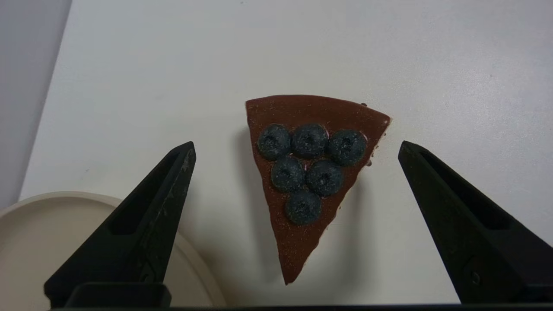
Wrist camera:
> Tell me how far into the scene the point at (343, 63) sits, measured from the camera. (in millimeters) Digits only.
175
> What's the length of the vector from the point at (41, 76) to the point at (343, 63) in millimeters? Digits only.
227
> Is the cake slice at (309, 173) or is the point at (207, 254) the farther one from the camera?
point at (207, 254)
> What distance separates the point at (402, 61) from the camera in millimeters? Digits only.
167
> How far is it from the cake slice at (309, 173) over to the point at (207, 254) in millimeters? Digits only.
101
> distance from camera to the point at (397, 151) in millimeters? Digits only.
165
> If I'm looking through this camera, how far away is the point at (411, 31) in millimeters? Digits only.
166
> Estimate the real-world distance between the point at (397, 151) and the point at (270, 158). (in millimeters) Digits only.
82
